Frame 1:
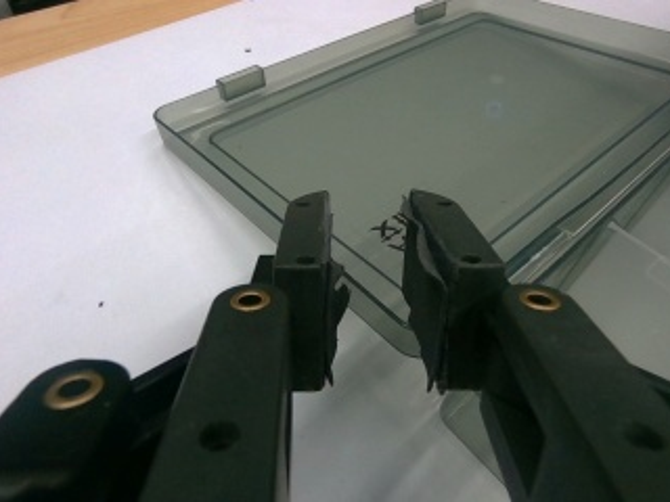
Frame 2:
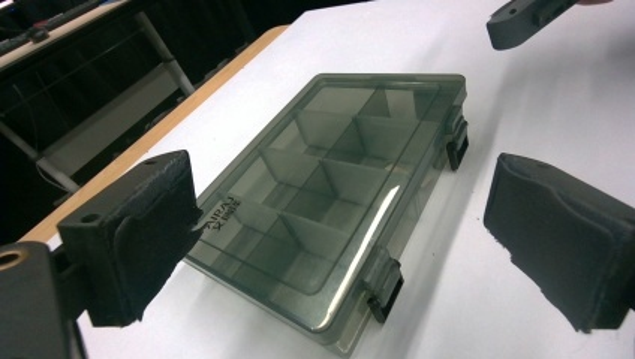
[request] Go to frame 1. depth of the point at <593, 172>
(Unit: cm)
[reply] 16.0cm
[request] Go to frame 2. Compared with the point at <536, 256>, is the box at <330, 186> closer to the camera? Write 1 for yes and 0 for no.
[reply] 0
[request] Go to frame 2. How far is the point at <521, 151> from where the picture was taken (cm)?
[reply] 22.6cm
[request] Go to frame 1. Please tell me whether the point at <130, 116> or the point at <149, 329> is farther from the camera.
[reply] the point at <130, 116>
